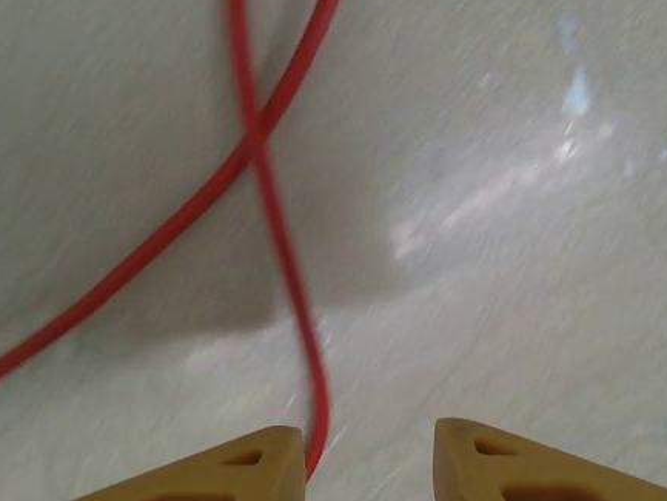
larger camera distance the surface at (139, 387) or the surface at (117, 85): the surface at (139, 387)
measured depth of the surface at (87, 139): 97 millimeters
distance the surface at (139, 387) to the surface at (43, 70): 59 millimeters
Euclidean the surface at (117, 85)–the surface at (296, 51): 29 millimeters
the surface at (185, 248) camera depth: 107 millimeters
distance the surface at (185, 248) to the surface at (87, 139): 24 millimeters
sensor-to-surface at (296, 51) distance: 96 millimeters
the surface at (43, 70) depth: 92 millimeters
